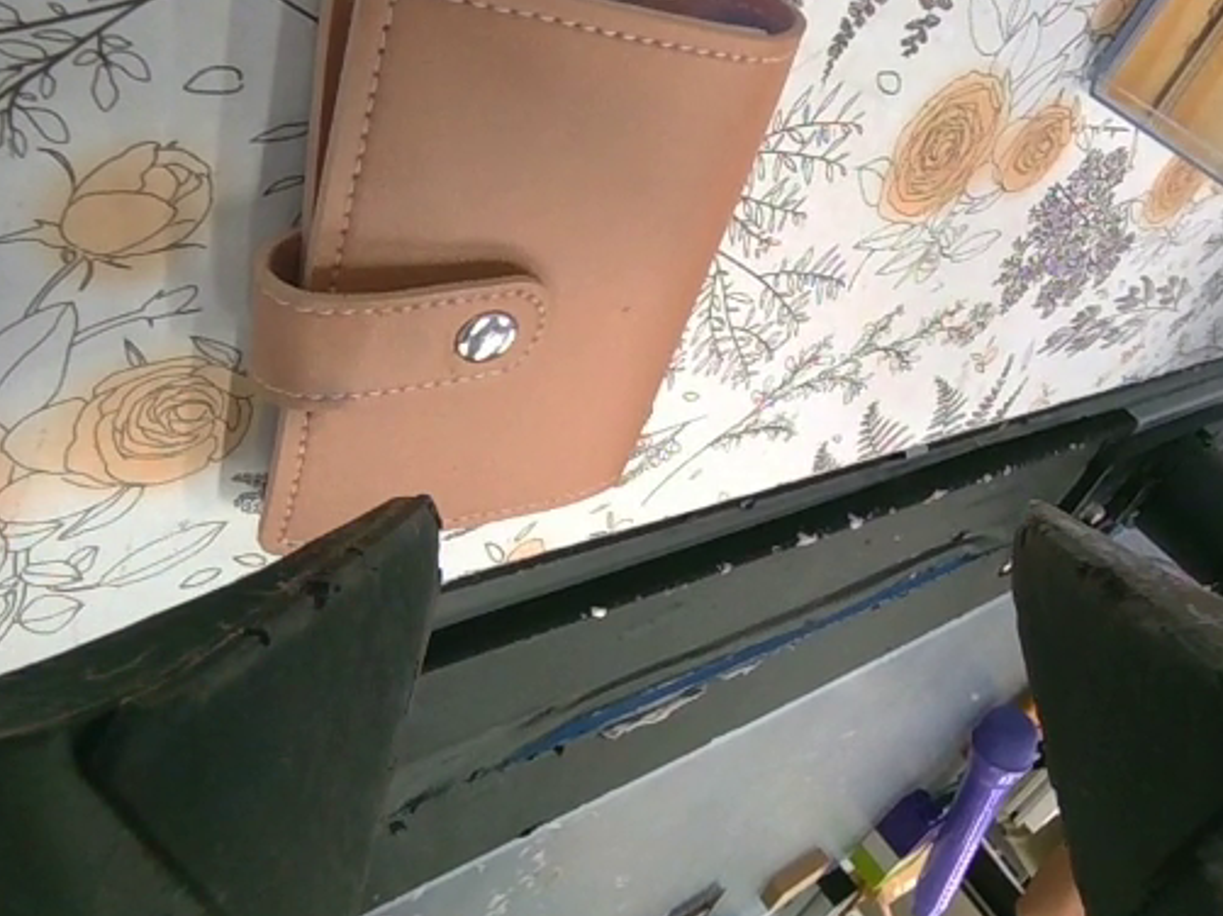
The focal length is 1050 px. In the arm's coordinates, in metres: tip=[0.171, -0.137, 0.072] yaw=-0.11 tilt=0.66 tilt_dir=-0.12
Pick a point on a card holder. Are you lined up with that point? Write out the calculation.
Card holder: pixel (542, 110)
Going straight down, the gripper lands at: (549, 329)
Error right in the image ≈ 0.006 m
Error up in the image ≈ 0.040 m
Image right, in the arm's axes = (cos(yaw), sin(yaw)) = (cos(-0.11), sin(-0.11)) = (0.994, -0.110)
Image up, in the arm's axes = (-sin(yaw), cos(yaw)) = (0.110, 0.994)
Move = error right · image right + error up · image up = 0.006 · (0.994, -0.110) + 0.040 · (0.110, 0.994) = (0.010, 0.039) m
Goal = tip + move = (0.171, -0.137) + (0.010, 0.039) = (0.181, -0.098) m
Distance to move = √(0.010² + 0.039²) = 0.040 m
Lined up (within 0.02 m)? 0.040 ≥ 0.02, so no
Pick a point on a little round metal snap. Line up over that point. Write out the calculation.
Little round metal snap: pixel (486, 337)
Going straight down, the gripper lands at: (549, 329)
Error right in the image ≈ -0.012 m
Error up in the image ≈ 0.007 m
Image right, in the arm's axes = (cos(yaw), sin(yaw)) = (cos(-0.11), sin(-0.11)) = (0.994, -0.110)
Image up, in the arm's axes = (-sin(yaw), cos(yaw)) = (0.110, 0.994)
Move = error right · image right + error up · image up = -0.012 · (0.994, -0.110) + 0.007 · (0.110, 0.994) = (-0.011, 0.008) m
Goal = tip + move = (0.171, -0.137) + (-0.011, 0.008) = (0.160, -0.129) m
Distance to move = √((-0.011)² + 0.008²) = 0.014 m
Already lined up (within 0.02 m)? 0.014 < 0.02, so yes
